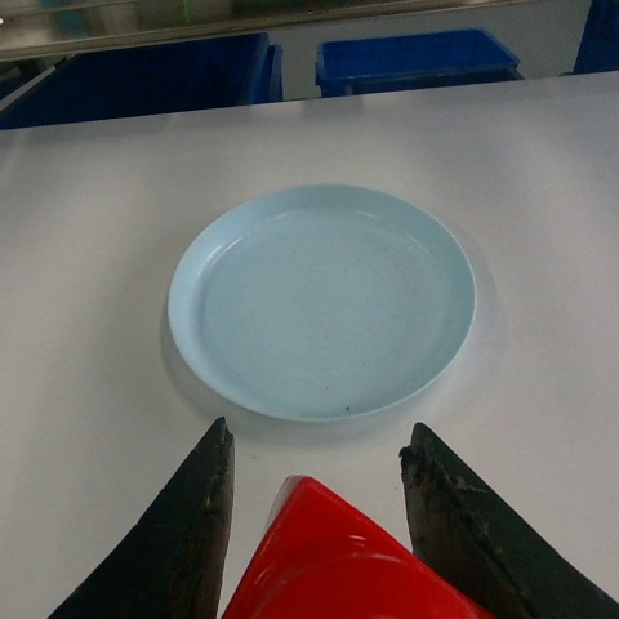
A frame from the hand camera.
**Question:** Range to the blue plate?
**Answer:** Around 12.9 in.

**Question:** Find the distance between the red block and the camera.
**Answer:** The depth is 2.6 in.

**Question:** Teleop here, how wide is the blue plate so I can set the jaws?
**Answer:** 7.3 in

